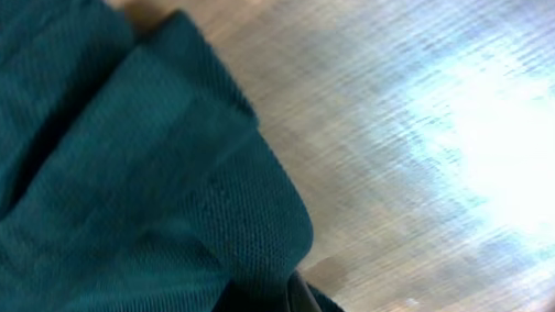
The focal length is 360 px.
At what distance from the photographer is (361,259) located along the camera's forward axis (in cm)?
10.2

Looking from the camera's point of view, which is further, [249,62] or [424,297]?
[424,297]

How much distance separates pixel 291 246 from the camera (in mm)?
88

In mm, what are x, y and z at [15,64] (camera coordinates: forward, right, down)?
(75, -57, -20)

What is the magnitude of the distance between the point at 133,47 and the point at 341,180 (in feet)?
0.191

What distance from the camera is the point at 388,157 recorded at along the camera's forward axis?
9.2 centimetres

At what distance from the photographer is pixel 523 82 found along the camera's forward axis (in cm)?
8.9

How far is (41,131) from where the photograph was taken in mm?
79

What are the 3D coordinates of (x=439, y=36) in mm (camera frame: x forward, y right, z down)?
(83, 37, -27)

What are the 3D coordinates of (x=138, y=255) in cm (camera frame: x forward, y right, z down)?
(9.2, -3.7, 2.6)

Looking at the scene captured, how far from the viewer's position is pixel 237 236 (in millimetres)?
84

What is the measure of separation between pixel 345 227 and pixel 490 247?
45 mm

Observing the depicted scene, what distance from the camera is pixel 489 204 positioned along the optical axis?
10.1 cm

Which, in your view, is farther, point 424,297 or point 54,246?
point 424,297

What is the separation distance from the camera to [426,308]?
0.367 feet

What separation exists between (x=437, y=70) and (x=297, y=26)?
0.035 m

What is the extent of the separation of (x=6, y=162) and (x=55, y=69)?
2.6cm

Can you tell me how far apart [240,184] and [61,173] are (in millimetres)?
41

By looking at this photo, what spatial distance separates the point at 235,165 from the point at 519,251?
89 millimetres

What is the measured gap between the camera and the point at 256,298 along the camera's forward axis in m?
0.084

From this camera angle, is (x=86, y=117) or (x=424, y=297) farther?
(x=424, y=297)
